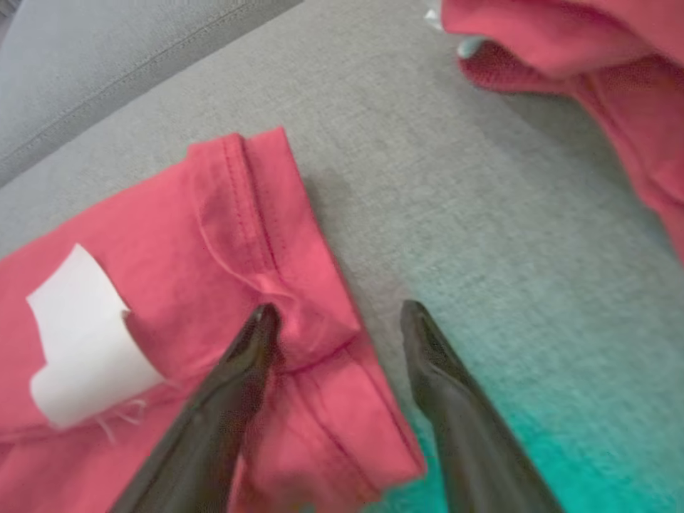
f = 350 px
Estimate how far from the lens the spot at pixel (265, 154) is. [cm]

12.9 cm.

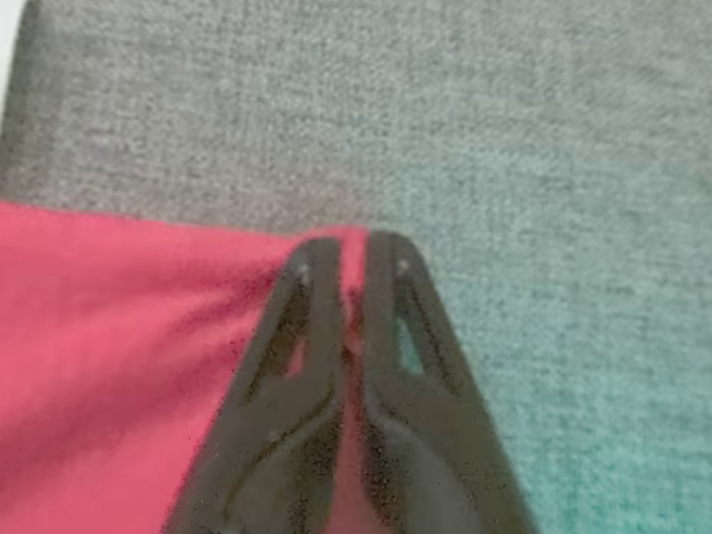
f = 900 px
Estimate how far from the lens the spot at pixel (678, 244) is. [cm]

10.6 cm.

